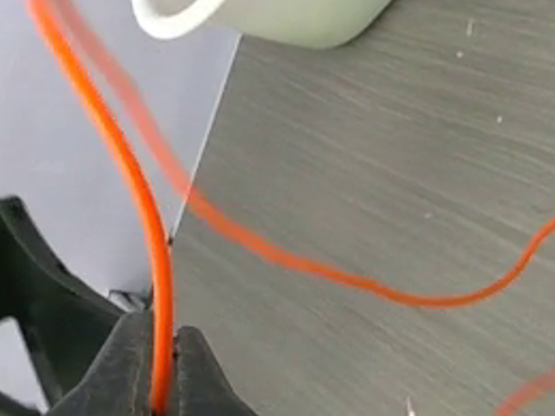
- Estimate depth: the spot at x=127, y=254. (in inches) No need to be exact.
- about 33 in
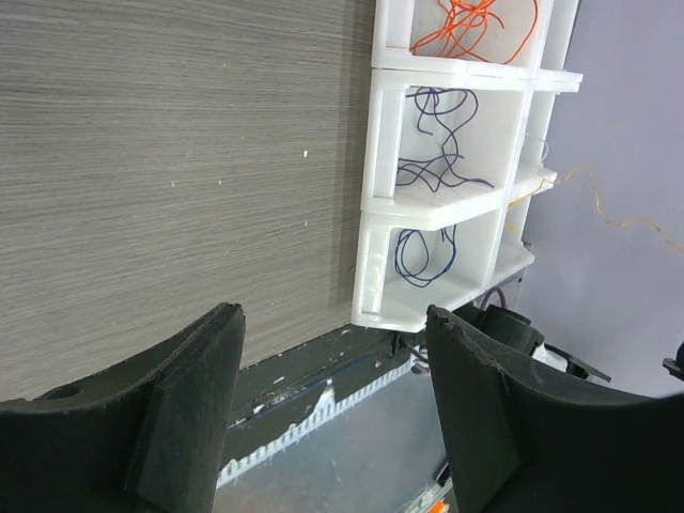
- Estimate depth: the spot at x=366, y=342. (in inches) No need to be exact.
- about 20 in
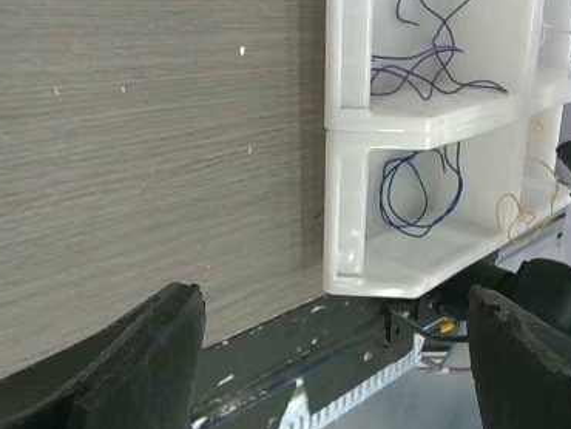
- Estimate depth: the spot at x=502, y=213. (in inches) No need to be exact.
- about 20 in
